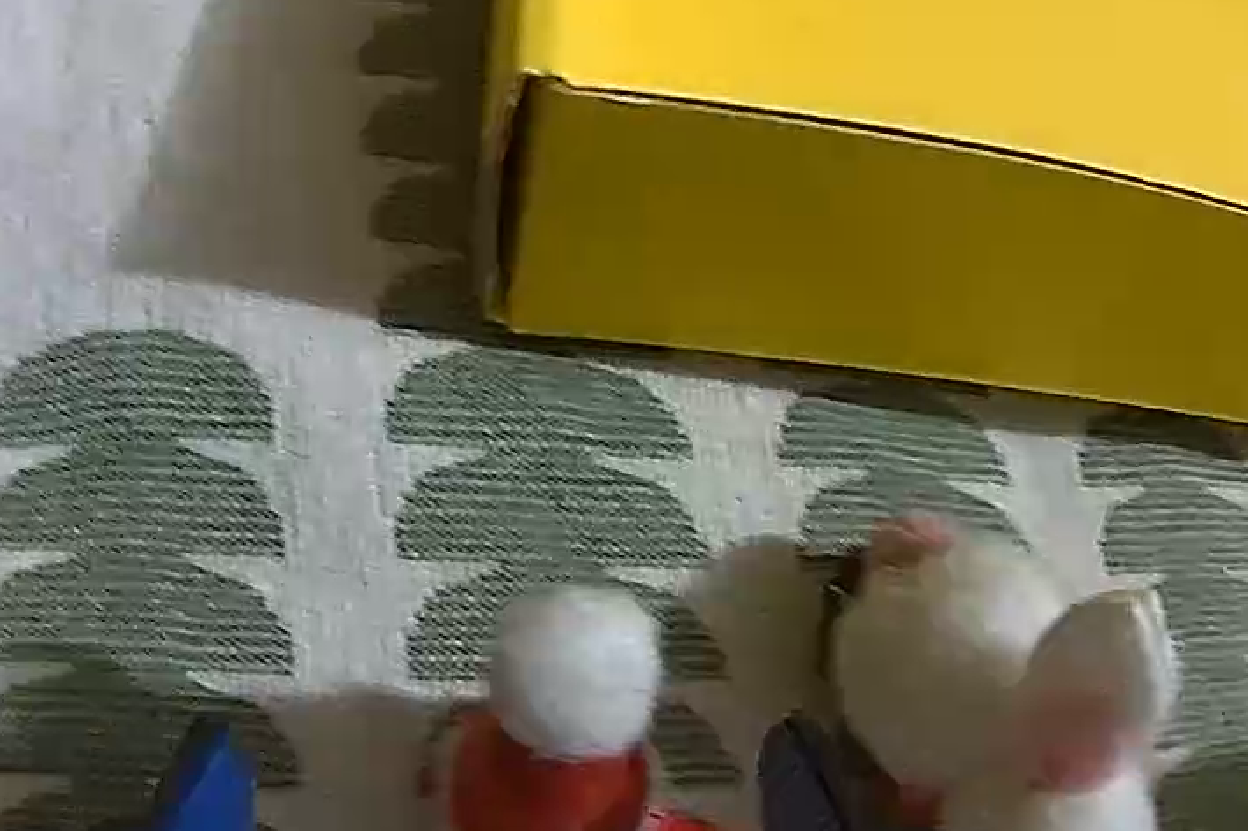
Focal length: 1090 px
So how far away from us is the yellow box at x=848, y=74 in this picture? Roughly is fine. 19 cm
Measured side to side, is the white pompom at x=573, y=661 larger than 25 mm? No
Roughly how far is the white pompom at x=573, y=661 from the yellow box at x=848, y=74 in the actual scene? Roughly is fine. 15 cm
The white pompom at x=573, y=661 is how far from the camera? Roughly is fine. 9 cm
